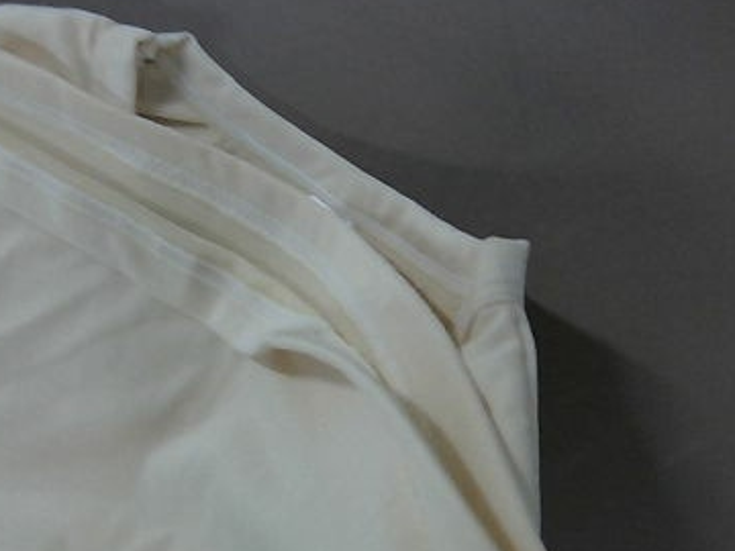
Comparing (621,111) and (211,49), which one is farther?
(211,49)

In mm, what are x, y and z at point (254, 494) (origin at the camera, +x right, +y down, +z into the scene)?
(-33, 65, 280)

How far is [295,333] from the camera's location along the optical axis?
0.885 feet

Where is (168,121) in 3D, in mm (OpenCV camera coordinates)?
(-64, -49, 304)

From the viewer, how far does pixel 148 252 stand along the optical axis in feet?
0.961

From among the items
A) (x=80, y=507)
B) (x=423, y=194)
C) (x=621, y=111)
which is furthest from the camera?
(x=80, y=507)

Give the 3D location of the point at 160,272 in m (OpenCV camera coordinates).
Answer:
(-0.064, -0.001, 0.293)

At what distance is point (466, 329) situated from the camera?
0.816 feet

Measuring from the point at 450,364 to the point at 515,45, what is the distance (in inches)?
3.94

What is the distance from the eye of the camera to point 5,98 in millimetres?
306

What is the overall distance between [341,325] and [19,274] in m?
0.119

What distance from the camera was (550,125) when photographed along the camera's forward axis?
0.275 m

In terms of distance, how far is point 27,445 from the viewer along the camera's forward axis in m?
0.316

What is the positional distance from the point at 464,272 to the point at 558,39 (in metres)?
0.075

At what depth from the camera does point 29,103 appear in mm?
303

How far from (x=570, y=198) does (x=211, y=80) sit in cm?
11.9

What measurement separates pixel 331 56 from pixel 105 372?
0.404ft

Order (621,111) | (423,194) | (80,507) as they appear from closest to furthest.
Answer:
(621,111), (423,194), (80,507)

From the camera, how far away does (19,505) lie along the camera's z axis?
1.044 feet

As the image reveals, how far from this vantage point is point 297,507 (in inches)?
10.70

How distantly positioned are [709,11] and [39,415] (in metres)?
0.241

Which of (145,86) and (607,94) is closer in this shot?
(607,94)

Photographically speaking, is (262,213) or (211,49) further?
(211,49)
